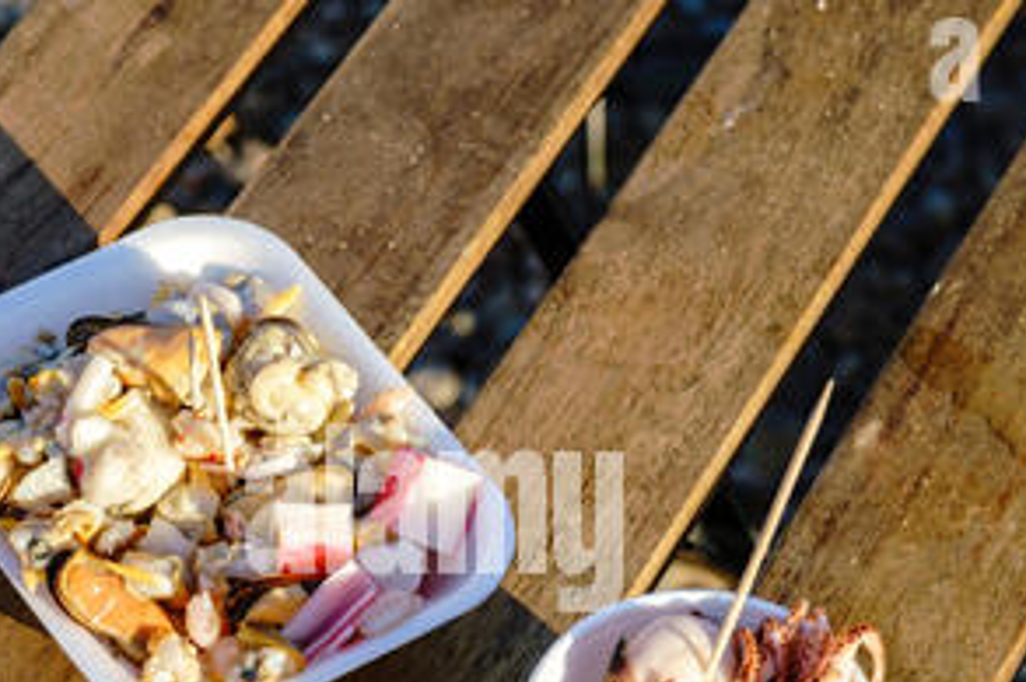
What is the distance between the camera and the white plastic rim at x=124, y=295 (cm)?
Roughly 54 centimetres from the viewpoint.
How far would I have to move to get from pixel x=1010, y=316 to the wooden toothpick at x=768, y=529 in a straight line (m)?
It comes to 0.16 metres.
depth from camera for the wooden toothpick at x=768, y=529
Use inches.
The wooden toothpick at x=768, y=529 sits about 16 inches away.
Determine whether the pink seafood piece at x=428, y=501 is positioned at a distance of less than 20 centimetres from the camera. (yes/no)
No
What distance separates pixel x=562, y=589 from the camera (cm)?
Somewhere near 52 centimetres.
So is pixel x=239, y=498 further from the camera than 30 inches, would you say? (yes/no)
No
